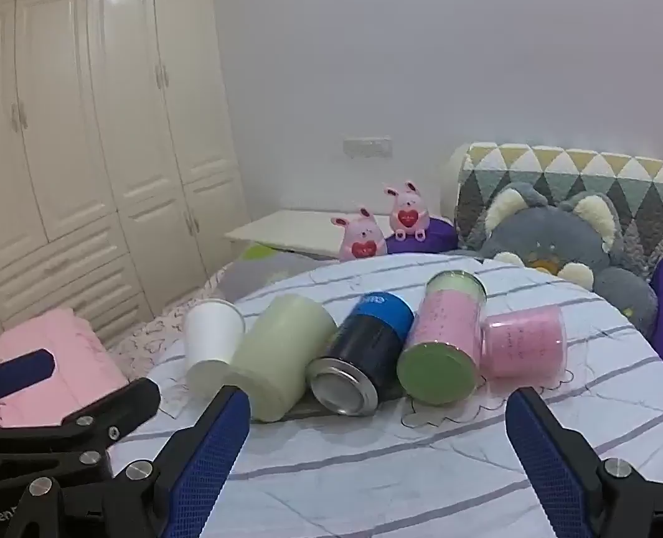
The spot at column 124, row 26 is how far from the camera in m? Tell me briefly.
Roughly 1.46m.
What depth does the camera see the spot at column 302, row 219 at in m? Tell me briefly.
1.80m from the camera.
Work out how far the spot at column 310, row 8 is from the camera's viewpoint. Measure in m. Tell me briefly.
Roughly 1.41m.
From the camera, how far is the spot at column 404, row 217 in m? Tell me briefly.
Roughly 1.04m.
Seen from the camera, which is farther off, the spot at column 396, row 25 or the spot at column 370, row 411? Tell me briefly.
The more distant is the spot at column 396, row 25.
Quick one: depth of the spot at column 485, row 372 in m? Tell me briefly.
It's about 0.30m away.
